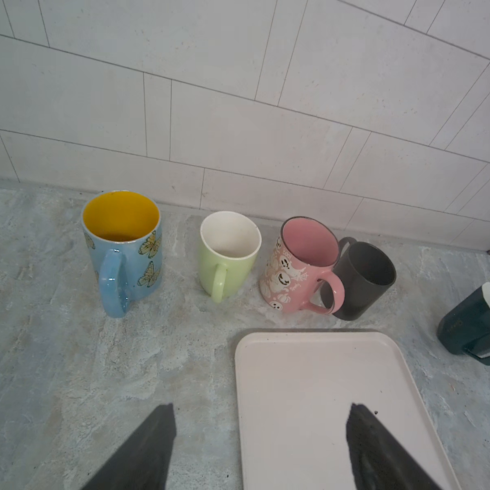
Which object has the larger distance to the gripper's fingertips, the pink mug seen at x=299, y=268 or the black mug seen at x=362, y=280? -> The black mug.
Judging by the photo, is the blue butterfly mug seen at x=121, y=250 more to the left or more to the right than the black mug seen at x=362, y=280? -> Left.
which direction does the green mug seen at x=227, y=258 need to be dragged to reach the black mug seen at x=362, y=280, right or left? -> Right.
